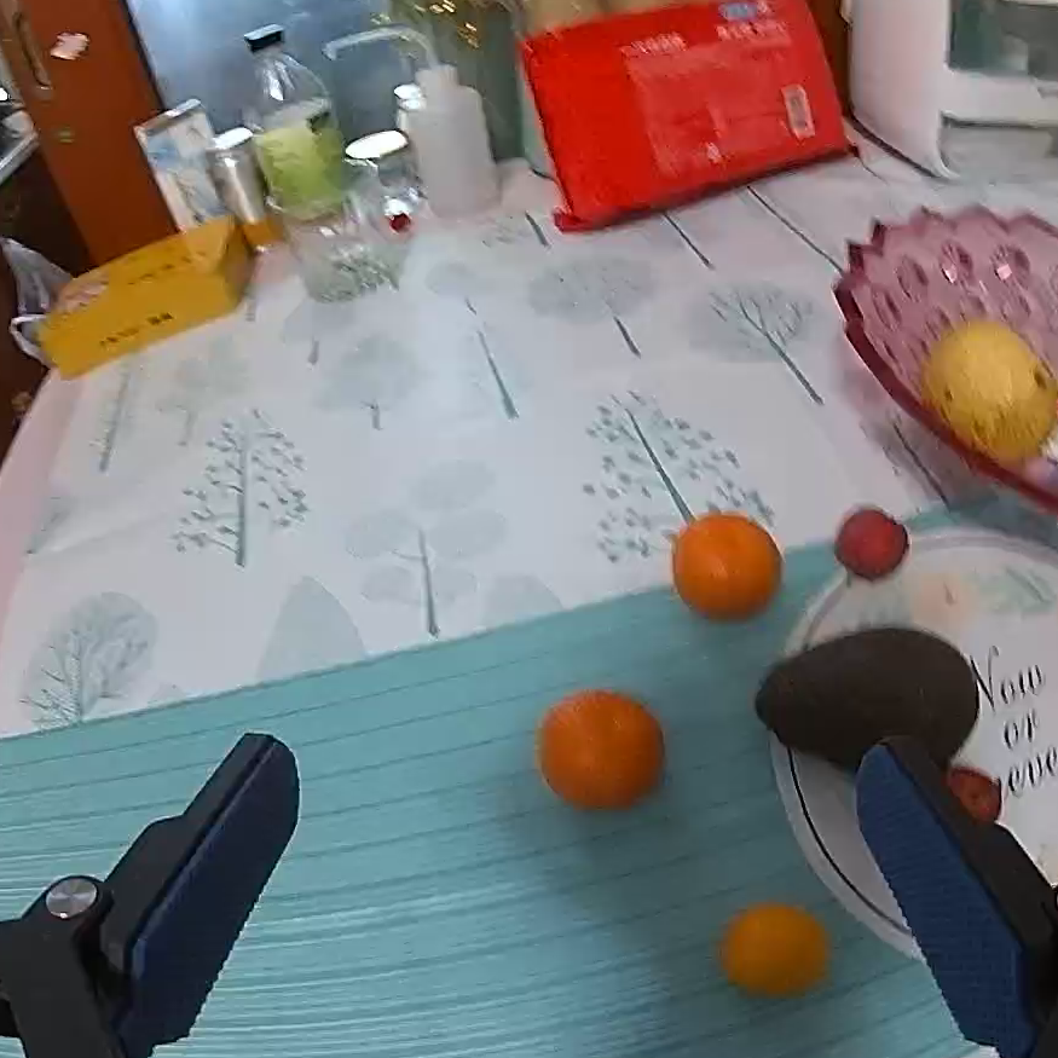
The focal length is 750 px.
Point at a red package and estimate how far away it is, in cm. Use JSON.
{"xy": [664, 107], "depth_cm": 48.0}
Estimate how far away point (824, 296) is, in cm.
45.3
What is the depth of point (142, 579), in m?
0.366
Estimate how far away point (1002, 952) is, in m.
0.063
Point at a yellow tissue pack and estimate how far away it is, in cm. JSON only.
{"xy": [166, 287], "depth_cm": 50.2}
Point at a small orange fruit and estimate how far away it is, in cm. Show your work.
Position in the image: (596, 745)
Edge pixels: (536, 749), (663, 749)
Size in pixels = 663 − 536 = 127 px
Physical size ≈ 4.4 cm
Depth = focal length × physical size / size in pixels = 750 × 4.4 / 127 = 26.0 cm
